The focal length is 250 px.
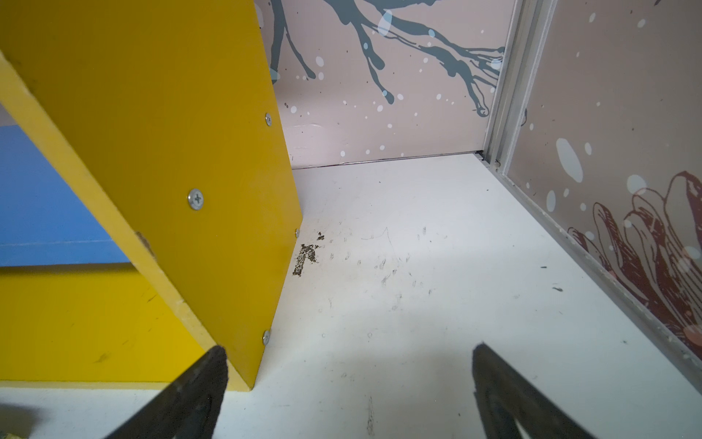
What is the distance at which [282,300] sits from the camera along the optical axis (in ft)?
0.804

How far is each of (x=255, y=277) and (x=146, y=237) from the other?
104 mm

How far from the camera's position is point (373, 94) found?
44.2 cm

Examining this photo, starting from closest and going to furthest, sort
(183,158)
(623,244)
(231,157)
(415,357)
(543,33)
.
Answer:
(183,158)
(231,157)
(415,357)
(623,244)
(543,33)

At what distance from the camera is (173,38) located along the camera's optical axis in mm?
120

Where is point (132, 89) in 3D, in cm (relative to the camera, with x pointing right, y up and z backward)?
(-8.7, 4.7, -9.8)

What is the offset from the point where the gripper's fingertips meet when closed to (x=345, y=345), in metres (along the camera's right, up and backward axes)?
(-0.004, -0.050, -0.111)

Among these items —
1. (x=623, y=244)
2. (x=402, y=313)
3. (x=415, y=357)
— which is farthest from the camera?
(x=623, y=244)

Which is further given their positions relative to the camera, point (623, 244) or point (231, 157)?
point (623, 244)

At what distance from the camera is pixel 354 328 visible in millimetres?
218

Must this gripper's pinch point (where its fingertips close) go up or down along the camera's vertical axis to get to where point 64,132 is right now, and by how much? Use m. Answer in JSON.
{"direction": "up", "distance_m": 0.075}

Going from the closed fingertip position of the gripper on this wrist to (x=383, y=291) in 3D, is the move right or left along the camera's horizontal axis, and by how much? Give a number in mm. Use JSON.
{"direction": "right", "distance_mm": 33}

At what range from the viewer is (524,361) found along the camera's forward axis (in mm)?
187

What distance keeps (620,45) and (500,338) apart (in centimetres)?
30.6

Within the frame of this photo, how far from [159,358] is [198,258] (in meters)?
0.132

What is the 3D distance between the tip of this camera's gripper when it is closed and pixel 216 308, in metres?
0.095

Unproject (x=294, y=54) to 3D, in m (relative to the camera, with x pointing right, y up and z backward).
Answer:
(-0.092, 0.252, -0.410)

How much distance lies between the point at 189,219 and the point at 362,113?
0.394 meters

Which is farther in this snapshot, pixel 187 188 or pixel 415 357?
pixel 415 357

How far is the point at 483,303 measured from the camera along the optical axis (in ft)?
0.741

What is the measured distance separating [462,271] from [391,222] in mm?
104

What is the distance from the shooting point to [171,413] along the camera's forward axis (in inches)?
2.62

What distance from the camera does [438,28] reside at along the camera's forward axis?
1.275 feet

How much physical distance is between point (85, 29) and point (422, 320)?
25.0 centimetres

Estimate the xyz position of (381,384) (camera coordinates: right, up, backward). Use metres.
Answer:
(0.024, -0.116, -0.183)

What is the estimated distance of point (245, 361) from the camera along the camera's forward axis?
0.179m

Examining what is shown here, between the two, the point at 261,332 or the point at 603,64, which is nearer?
the point at 261,332
